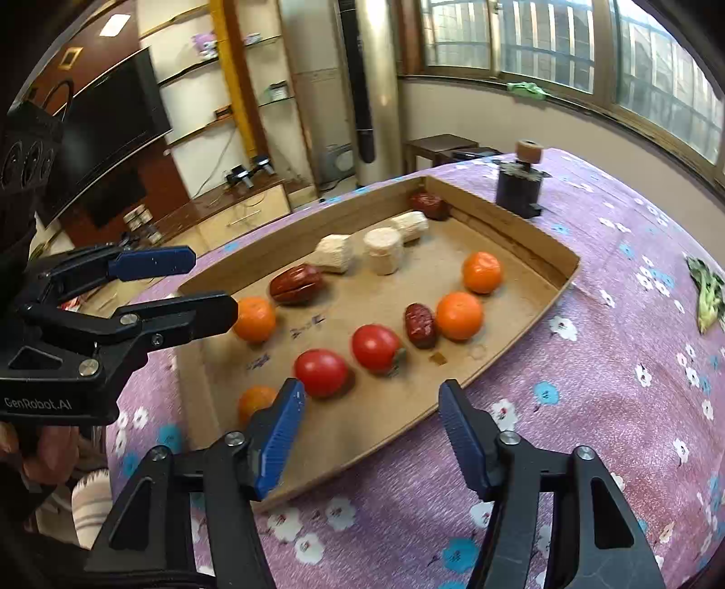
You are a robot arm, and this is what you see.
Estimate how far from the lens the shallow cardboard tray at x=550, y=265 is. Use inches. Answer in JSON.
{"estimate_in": 8.2}

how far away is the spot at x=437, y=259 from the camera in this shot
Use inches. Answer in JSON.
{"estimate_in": 9.7}

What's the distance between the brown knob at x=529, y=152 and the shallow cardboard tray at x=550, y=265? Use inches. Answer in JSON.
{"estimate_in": 5.6}

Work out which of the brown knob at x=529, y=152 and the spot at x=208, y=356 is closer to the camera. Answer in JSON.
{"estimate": "spot at x=208, y=356"}

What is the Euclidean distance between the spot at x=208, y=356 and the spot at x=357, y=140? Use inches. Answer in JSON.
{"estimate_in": 73.8}

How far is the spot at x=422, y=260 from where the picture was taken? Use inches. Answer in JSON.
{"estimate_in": 9.7}

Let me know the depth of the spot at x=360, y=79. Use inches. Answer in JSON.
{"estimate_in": 49.9}

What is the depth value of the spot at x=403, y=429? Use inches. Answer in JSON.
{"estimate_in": 4.8}

